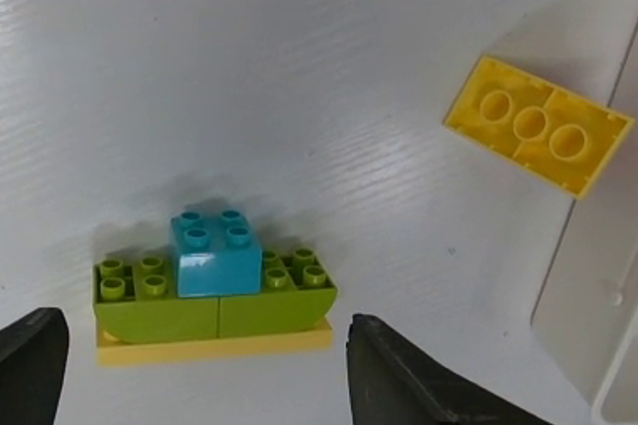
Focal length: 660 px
Tell me, which is farther from the gripper's fingertips: the yellow brick at column 544, row 128 or the blue brick at column 219, row 251?
the yellow brick
In camera-relative terms, what left/right, up/down and forward/back movement carries the blue brick at column 219, row 251 to the position of the lime green brick at column 148, row 313?
27 millimetres left / 24 millimetres down / 5 millimetres forward
